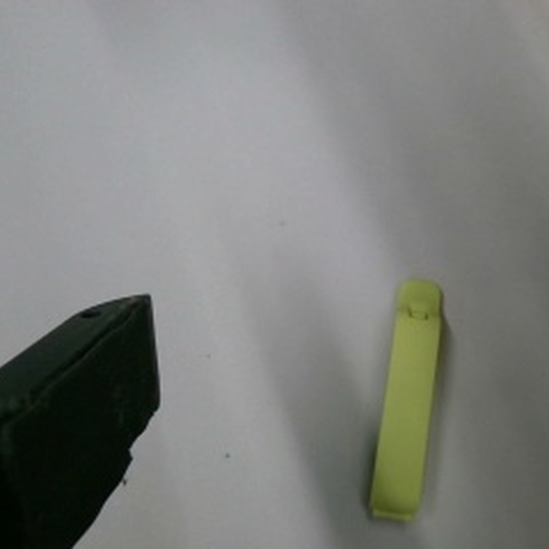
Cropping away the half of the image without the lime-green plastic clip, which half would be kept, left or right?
right
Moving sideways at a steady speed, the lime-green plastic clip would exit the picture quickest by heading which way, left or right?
right
